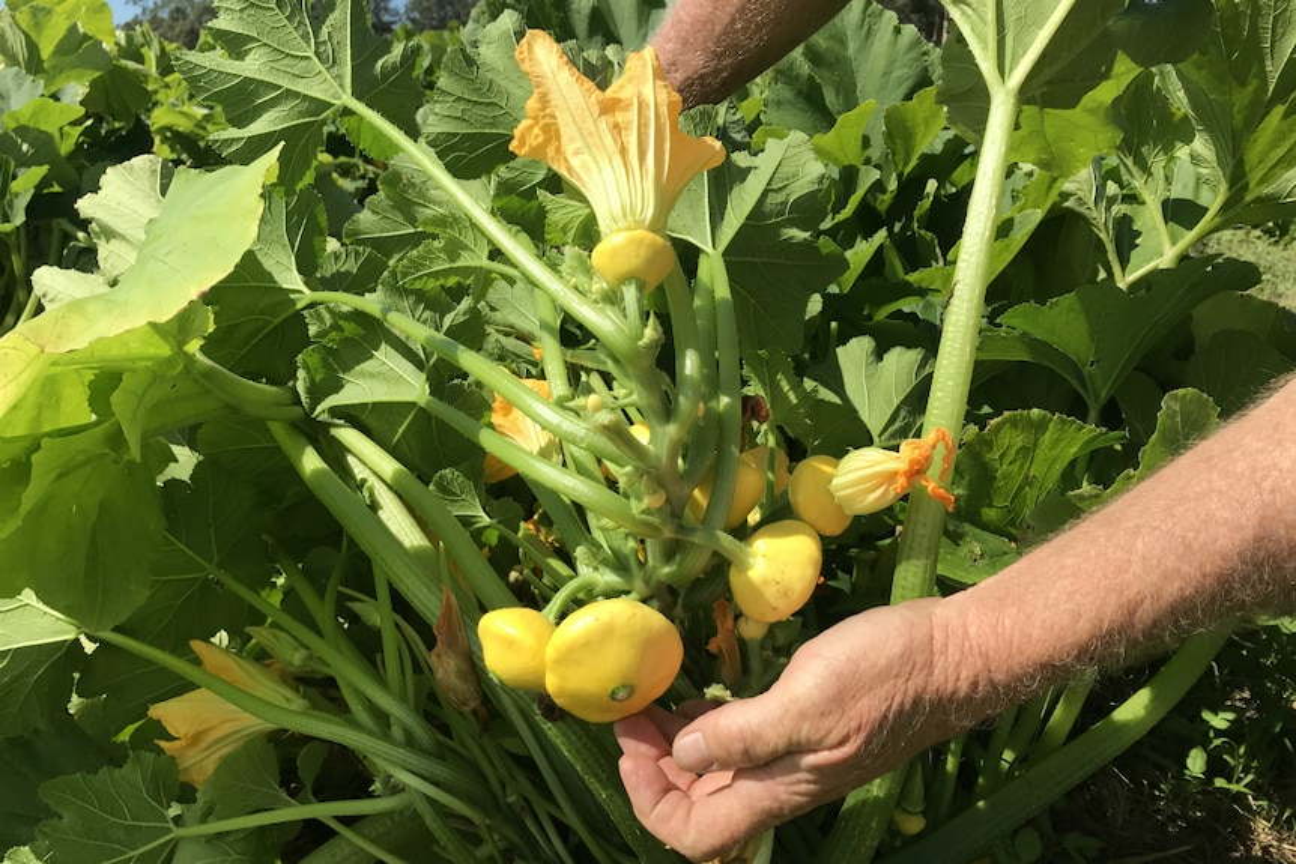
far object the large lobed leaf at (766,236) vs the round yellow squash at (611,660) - The large lobed leaf.
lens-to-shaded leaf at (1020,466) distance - 846mm.
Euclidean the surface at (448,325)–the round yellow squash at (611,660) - 208mm.
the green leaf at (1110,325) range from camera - 900mm.
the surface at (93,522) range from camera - 767mm.
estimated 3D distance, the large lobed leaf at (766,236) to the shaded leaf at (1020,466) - 191mm.
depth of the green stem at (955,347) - 783mm.
